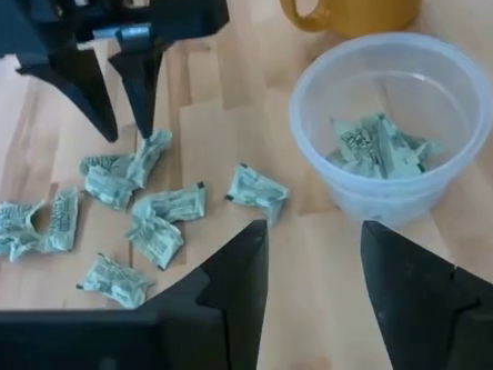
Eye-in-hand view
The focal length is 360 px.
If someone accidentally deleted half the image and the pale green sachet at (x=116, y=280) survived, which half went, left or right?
right

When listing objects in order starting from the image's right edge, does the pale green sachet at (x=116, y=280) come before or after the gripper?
after

